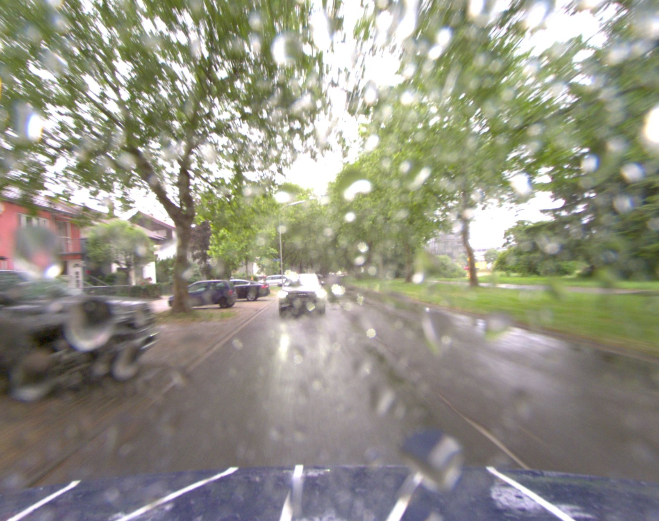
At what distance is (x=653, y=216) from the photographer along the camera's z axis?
26073mm

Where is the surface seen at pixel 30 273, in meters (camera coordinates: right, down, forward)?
(-18.86, 0.78, 21.91)

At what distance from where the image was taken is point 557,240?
3071 centimetres

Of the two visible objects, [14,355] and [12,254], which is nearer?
[14,355]

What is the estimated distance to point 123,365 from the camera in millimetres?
4890

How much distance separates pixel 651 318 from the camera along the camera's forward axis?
9.55 metres

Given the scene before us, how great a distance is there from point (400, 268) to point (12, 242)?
64.6 meters

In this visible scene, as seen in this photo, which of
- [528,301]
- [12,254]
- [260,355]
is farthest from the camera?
[12,254]

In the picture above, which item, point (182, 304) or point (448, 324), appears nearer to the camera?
point (448, 324)

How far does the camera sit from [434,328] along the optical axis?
34.5 feet

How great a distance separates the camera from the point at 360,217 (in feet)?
105

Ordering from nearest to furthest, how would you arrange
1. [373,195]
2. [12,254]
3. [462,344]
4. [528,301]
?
[462,344], [528,301], [12,254], [373,195]

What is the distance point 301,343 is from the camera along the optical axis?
8.87 m

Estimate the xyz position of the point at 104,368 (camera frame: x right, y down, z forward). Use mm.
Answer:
(-3054, 1453, 4710)

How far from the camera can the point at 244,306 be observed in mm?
19844

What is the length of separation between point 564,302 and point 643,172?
1926 cm

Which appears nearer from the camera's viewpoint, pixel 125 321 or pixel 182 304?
pixel 125 321

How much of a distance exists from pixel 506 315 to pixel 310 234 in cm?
4246

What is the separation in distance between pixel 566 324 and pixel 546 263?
3687 cm

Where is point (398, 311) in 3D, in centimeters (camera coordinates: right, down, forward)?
(263, 206, 1513)

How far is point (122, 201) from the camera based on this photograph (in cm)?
1637

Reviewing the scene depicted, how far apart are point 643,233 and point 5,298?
3361 cm

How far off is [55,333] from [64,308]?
0.76 m
